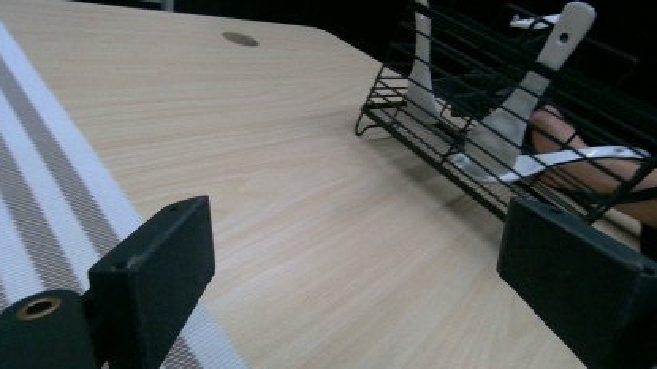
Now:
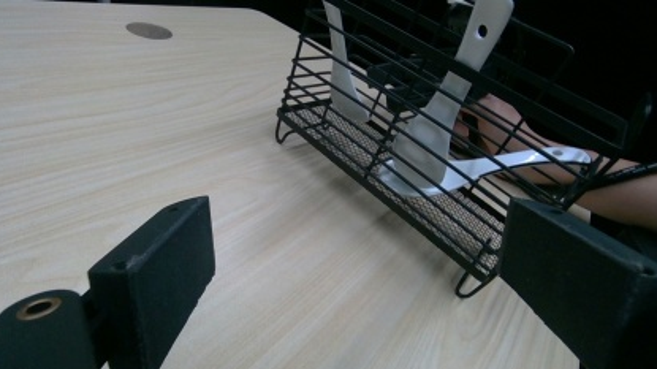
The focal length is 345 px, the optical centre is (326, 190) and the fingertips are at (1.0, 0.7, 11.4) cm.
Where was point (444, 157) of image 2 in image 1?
[519, 144]
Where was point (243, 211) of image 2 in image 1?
[337, 182]
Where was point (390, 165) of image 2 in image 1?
[464, 154]
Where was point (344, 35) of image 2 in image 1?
[432, 43]
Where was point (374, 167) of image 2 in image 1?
[450, 155]
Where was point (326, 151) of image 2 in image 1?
[406, 141]
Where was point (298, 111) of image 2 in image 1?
[376, 109]
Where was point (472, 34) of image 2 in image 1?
[553, 41]
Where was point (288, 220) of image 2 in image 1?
[374, 195]
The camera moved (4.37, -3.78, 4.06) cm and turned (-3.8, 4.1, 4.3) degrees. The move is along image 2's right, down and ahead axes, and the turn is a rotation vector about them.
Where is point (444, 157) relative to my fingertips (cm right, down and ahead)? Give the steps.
In image 1: (519, 144)
Lens distortion: small
With the camera's turn undone = (519, 144) rotated by (3.8, -4.1, -4.3) degrees = (485, 109)
Shift in y = 109 - 157 = -48 px
Pixels from centre = 109 - 190 = -81 px
Depth = (focal length × move down - pixels from centre × move ahead) / shift = (345 × (-3.78) - (-81) × 4.06) / (-48) = (-1304.1 - (-328.86)) / (-48) = -975.24 / (-48) = 20.3 cm
Right of the camera = (x - centre x) × depth / focal length = (444 - 326) × 20.3 / 345 = 6.9 cm
Down from the camera = (y - centre y) × depth / focal length = (157 - 190) × 20.3 / 345 = -1.9 cm
Offset = (right, down, depth) - fingertips = (6.9, -1.9, 20.3) - (1.0, 0.7, 11.4) = (5.9, -2.6, 8.9) cm
Between the fingers? no
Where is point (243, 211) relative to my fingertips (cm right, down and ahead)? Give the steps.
In image 1: (337, 182)
Lens distortion: small
With the camera's turn undone = (337, 182) rotated by (3.8, -4.1, -4.3) degrees = (311, 159)
Shift in x = 311 - 243 = 68 px
Pixels from centre = 311 - 326 = -15 px
Depth = (focal length × move right - pixels from centre × move ahead) / shift = (345 × 4.37 - (-15) × 4.06) / 68 = (1507.65 - (-60.9)) / 68 = 1568.55 / 68 = 23.1 cm
Right of the camera = (x - centre x) × depth / focal length = (243 - 326) × 23.1 / 345 = -5.6 cm
Down from the camera = (y - centre y) × depth / focal length = (211 - 190) × 23.1 / 345 = 1.4 cm
Offset = (right, down, depth) - fingertips = (-5.6, 1.4, 23.1) - (1.0, 0.7, 11.4) = (-6.6, 0.7, 11.7) cm
Between the fingers? no
